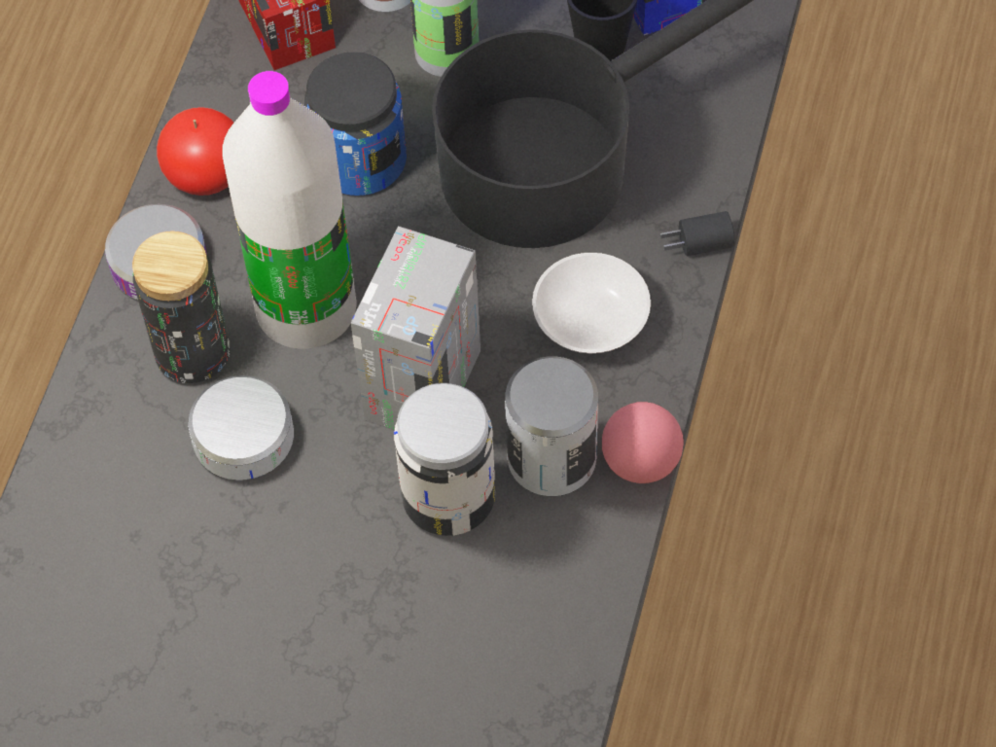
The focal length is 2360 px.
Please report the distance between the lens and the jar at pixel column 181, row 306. About 1.90 m.
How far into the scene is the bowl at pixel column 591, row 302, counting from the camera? About 2.04 m.
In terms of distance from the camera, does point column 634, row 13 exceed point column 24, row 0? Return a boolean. False
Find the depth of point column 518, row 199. About 2.01 m.
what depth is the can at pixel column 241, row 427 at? About 1.95 m.
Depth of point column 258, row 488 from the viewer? About 1.96 m.
